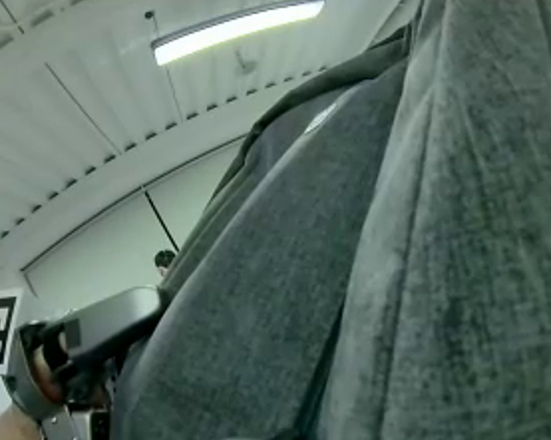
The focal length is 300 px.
Question: what depth is the spot at pixel (x=281, y=38) at
Measure in feet.
Answer: 8.5 feet.

Question: Is the distance from the camera to the spot at pixel (x=189, y=178) greater than the distance to the spot at pixel (x=335, y=38)? Yes or no?
Answer: Yes.

Question: Depth to the spot at pixel (x=170, y=122), please. Measure in feet.
Answer: 10.1 feet.

Question: Camera distance of the spot at pixel (x=158, y=66), in feet?
Answer: 7.5 feet.

Question: What's the length of the vector from the spot at pixel (x=180, y=204) to the spot at pixel (x=189, y=178), in feet?
Answer: 0.9 feet.

Question: Find the distance between the spot at pixel (x=335, y=38) and the spot at pixel (x=170, y=122). Measure in feet.
Answer: 5.7 feet.

Question: Kindly provide the distance between the spot at pixel (x=203, y=152) and the spot at pixel (x=281, y=38). Measure in feet.
Answer: 4.3 feet.

